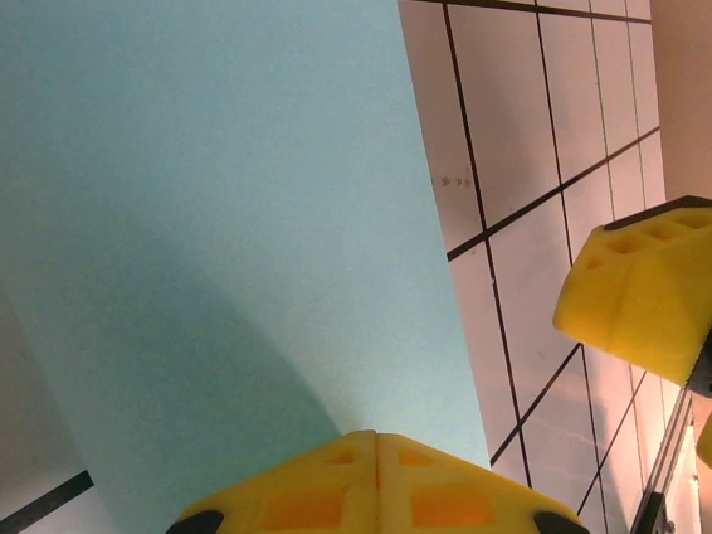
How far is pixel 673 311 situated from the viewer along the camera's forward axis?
144 millimetres

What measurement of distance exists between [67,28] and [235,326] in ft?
0.24

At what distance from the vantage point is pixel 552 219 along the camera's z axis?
284 millimetres

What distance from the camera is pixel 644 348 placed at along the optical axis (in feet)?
0.48

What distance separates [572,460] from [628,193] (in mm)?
227

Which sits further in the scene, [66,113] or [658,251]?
[658,251]

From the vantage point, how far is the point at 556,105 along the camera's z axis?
29.2 cm

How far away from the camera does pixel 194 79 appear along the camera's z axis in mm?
120

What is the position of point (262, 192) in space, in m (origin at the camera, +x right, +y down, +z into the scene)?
(-0.025, -0.020, 0.134)

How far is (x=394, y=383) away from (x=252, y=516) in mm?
112

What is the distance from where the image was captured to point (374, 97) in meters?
0.17

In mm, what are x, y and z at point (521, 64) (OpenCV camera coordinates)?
(86, -104, 257)

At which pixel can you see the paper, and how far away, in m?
(216, 187), 0.124 m

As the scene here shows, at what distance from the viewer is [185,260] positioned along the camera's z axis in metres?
0.12

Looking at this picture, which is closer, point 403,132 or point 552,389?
point 403,132

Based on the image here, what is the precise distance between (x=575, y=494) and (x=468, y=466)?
28.4 centimetres

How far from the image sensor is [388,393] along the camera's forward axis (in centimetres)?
17.0

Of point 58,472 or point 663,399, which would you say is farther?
point 663,399
